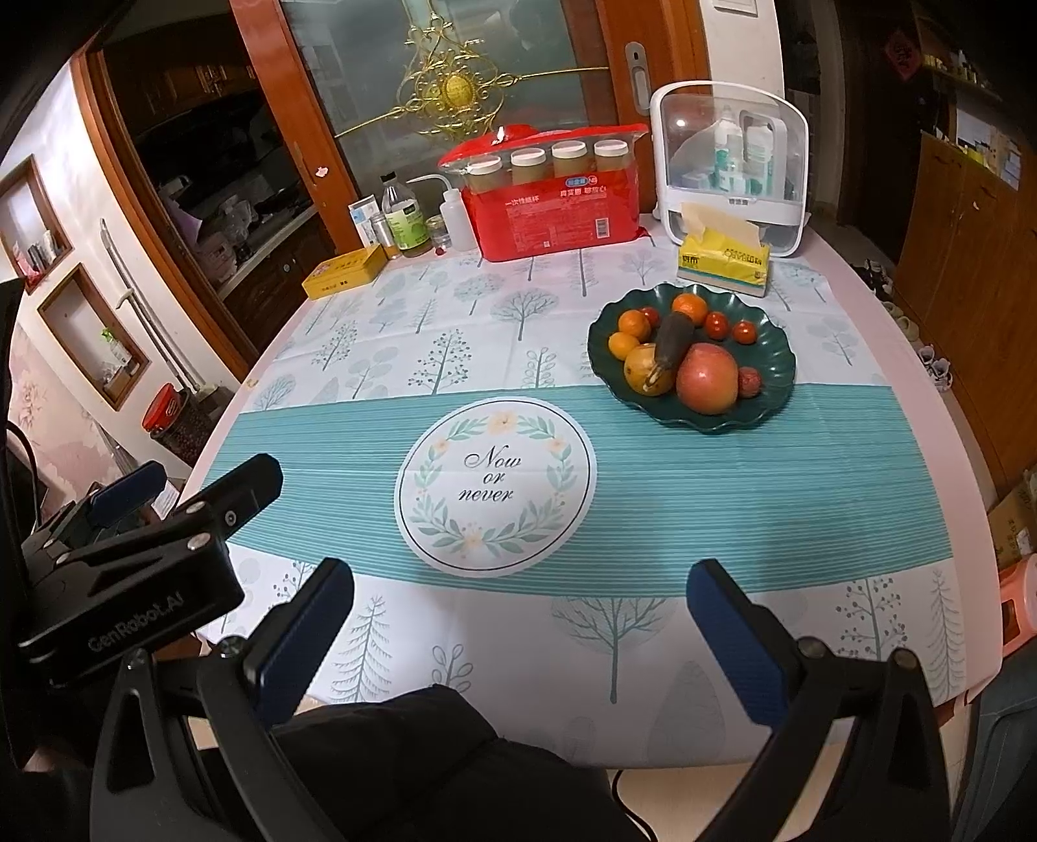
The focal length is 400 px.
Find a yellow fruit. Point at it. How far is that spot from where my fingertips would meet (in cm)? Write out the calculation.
Where the fingertips would meet: pixel (523, 555), depth ≈ 12.9 cm
Yellow fruit: pixel (639, 363), depth ≈ 36.7 cm
Ahead = object depth − fingertip depth = 36.7 − 12.9 = 23.8 cm
Right of the fingertips ≈ 11.5 cm
Down from the fingertips ≈ -11.6 cm
Straight-line distance = √(ahead² + right² + down²) = √(23.8² + 11.5² + (-11.6)²) = 28.9 cm
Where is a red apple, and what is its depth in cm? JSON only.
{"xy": [707, 375], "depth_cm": 32.6}
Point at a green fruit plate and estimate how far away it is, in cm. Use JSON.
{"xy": [769, 355], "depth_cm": 38.2}
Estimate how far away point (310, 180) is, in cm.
69.1
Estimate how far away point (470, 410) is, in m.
0.443
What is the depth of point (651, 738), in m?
0.216
